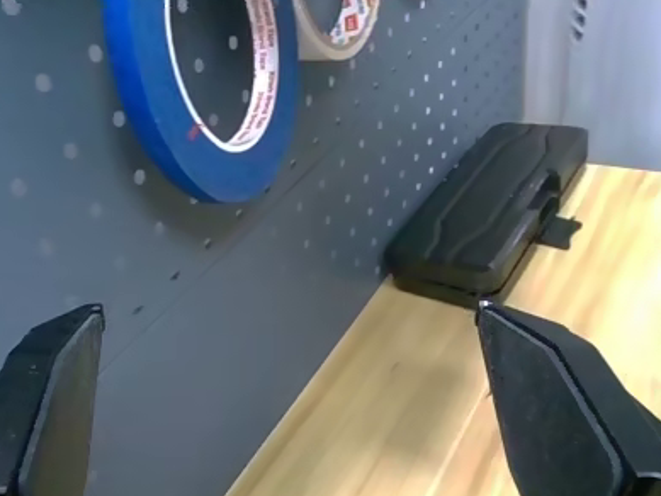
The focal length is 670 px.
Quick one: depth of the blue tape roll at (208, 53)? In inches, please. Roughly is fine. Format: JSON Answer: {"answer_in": 12}
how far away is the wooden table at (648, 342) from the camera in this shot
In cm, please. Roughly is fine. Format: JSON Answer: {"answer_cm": 46}
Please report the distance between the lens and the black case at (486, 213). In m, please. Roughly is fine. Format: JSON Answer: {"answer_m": 0.54}
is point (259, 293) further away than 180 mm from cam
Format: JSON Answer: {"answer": true}
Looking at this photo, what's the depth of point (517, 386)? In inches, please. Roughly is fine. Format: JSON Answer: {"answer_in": 5}
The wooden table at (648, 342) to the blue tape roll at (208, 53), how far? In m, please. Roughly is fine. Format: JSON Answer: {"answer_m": 0.34}
